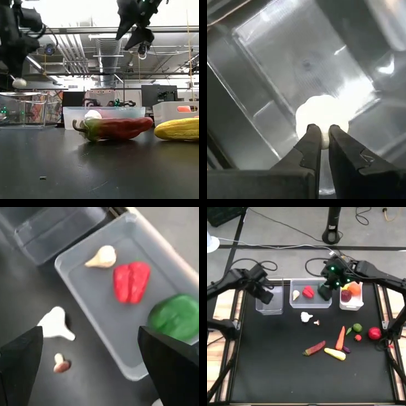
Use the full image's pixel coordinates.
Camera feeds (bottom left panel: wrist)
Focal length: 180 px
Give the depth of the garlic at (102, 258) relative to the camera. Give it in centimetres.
36.3 cm
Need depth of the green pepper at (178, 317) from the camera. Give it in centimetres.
27.8 cm
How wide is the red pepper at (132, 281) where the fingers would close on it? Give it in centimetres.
5.8 cm
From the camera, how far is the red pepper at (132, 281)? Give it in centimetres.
31.5 cm
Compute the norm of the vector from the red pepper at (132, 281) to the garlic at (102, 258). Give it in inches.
3.4 in
